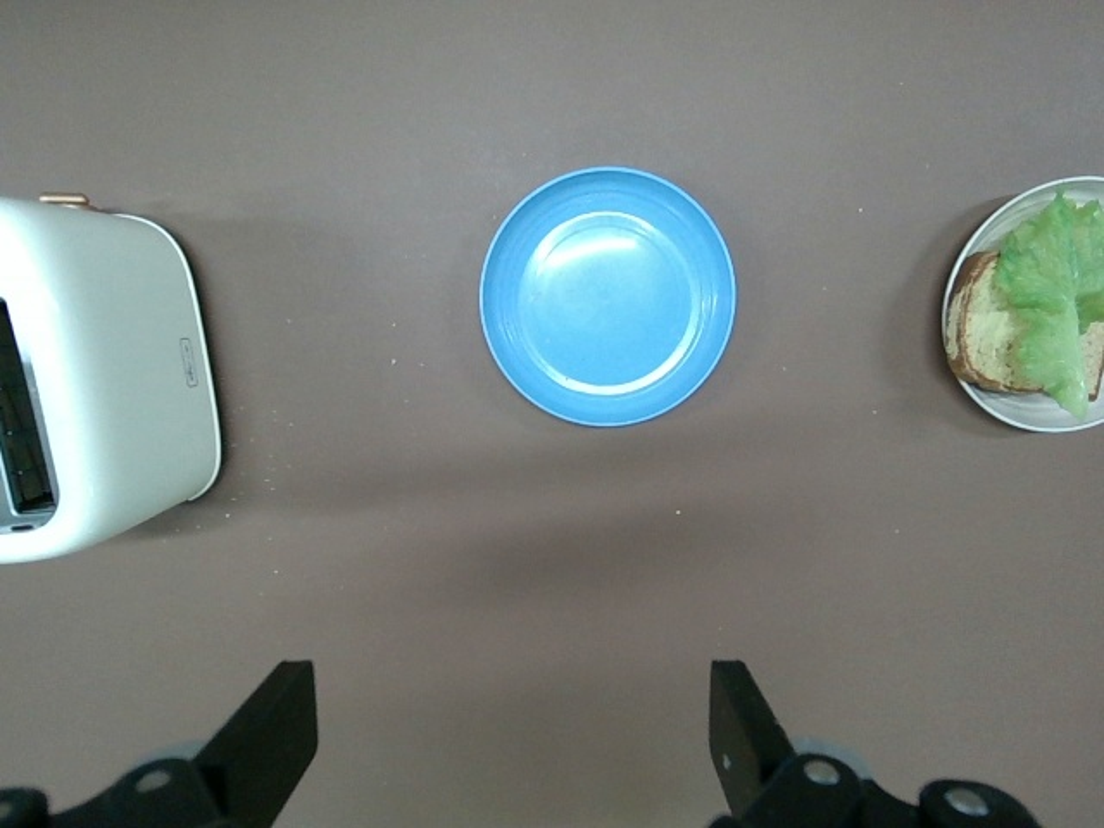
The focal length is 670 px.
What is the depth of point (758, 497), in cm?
57.1
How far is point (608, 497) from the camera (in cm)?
57.1
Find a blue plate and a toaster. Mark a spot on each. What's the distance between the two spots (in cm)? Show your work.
Blue plate: pixel (608, 292), depth ≈ 53.3 cm
Toaster: pixel (109, 413), depth ≈ 41.4 cm
Offset in the image plane ≈ 33.5 cm
Depth offset = 53.3 - 41.4 = 11.9 cm
Total distance = sqrt(offset in the image plane^2 + depth offset^2) = sqrt(33.5^2 + 11.9^2) = 35.6 cm
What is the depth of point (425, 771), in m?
0.617
